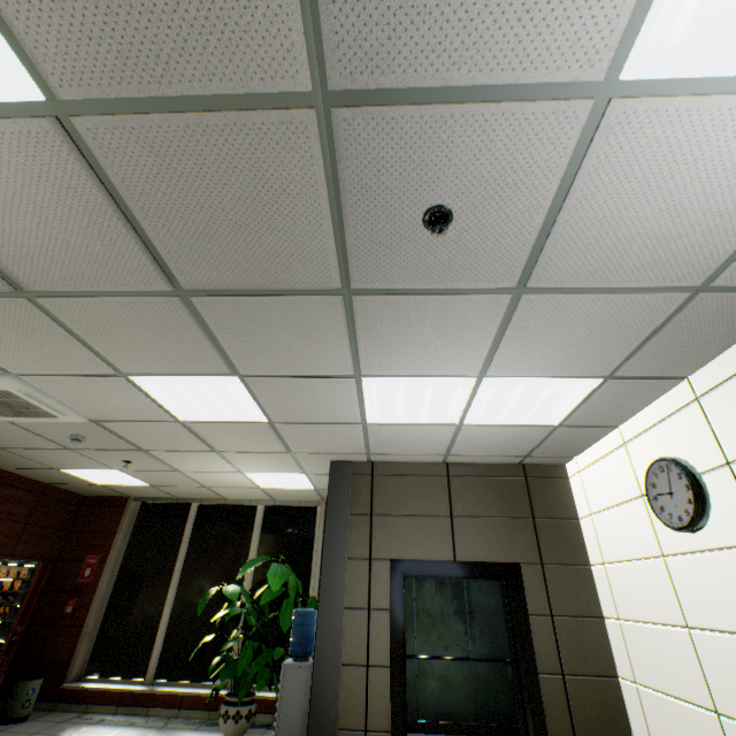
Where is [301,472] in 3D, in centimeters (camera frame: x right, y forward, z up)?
(-100, 558, -158)

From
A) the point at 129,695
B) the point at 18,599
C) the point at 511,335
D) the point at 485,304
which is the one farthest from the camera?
the point at 129,695

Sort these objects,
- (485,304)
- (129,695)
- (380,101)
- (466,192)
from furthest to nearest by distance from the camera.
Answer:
(129,695), (485,304), (466,192), (380,101)

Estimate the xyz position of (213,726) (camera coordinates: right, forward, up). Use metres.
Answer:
(-2.29, 5.45, -5.30)

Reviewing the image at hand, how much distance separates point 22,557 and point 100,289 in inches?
277

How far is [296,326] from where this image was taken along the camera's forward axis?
2480 mm

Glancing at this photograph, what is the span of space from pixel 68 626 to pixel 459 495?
286 inches

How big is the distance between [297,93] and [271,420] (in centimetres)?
308

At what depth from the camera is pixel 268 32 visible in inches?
46.2

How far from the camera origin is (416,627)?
6.11 m

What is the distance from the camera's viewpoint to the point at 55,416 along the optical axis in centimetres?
384

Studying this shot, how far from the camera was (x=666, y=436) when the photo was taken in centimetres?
312

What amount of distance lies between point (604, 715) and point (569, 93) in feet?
17.0

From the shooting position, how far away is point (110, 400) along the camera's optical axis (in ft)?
11.8

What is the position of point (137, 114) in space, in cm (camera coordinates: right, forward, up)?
(-87, 139, 96)

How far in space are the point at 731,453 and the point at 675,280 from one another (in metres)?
1.43

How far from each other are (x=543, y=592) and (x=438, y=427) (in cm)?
227

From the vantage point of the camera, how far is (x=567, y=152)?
1460 millimetres

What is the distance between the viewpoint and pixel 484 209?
1689mm

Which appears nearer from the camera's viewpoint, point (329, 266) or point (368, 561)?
point (329, 266)

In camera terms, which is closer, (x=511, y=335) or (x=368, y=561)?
(x=511, y=335)

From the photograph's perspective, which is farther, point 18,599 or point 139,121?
point 18,599

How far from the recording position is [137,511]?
7566 mm
